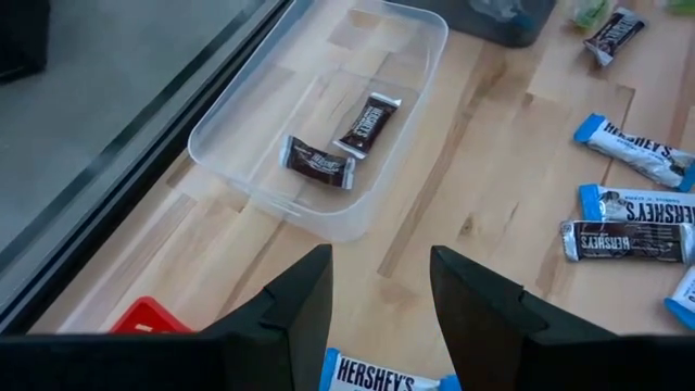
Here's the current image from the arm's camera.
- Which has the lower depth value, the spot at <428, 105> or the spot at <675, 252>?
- the spot at <675, 252>
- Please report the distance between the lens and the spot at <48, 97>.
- roughly 164.2 cm
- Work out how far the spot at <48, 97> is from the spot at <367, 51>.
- roughly 194.3 cm
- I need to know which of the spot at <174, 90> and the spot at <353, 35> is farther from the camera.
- the spot at <174, 90>
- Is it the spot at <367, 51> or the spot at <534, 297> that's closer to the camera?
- the spot at <534, 297>
